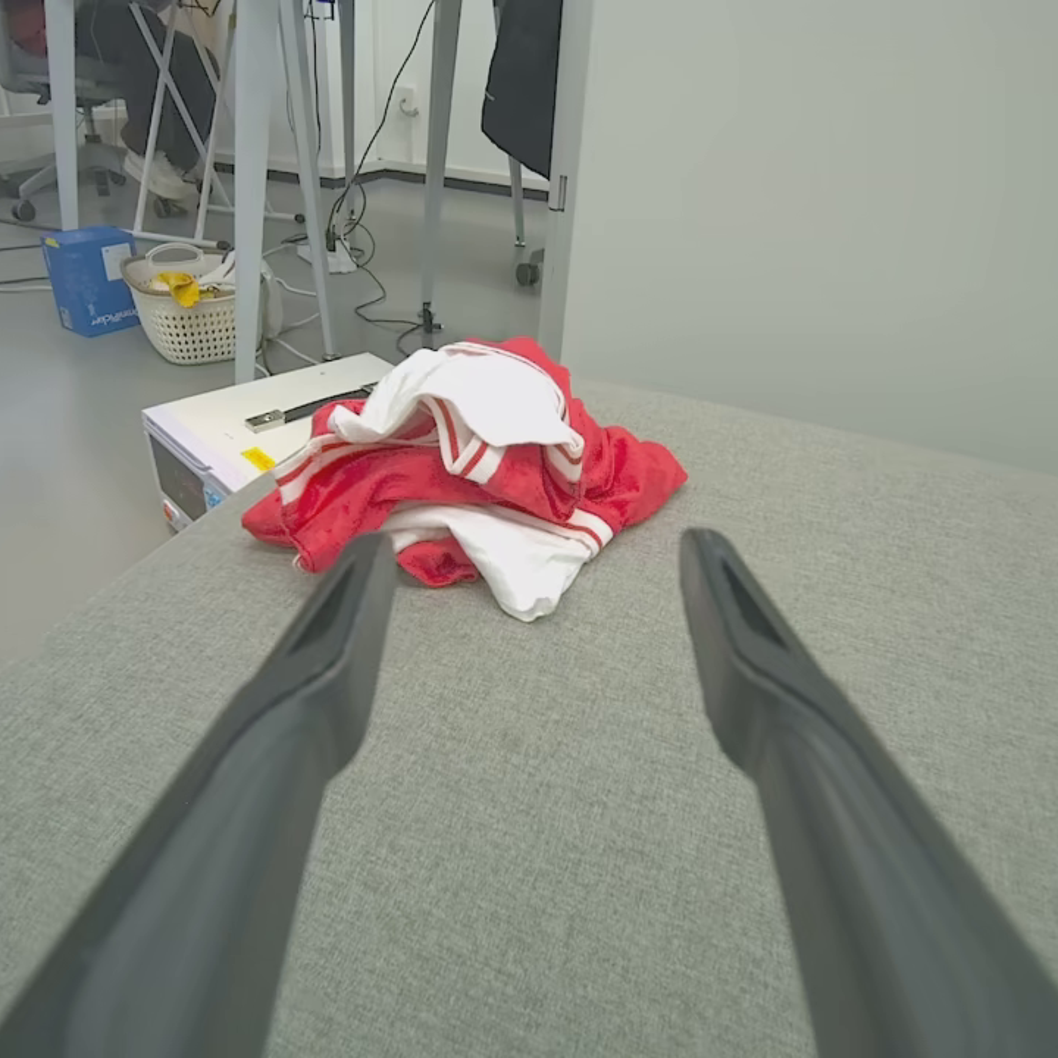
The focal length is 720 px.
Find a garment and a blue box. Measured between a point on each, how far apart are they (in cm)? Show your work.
Garment: pixel (468, 465), depth ≈ 28.6 cm
Blue box: pixel (88, 252), depth ≈ 129.6 cm
Gap across the image ≈ 87.7 cm
Depth gap = 129.6 - 28.6 = 101.0 cm
Distance = √(gap across the image² + depth gap²) = √(87.7² + 101.0²) = 133.8 cm
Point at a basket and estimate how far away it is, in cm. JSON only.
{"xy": [193, 332], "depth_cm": 122.8}
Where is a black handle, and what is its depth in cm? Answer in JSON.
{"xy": [938, 927], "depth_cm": 5.6}
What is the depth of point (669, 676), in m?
0.264
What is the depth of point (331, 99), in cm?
221.9
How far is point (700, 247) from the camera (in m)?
0.656
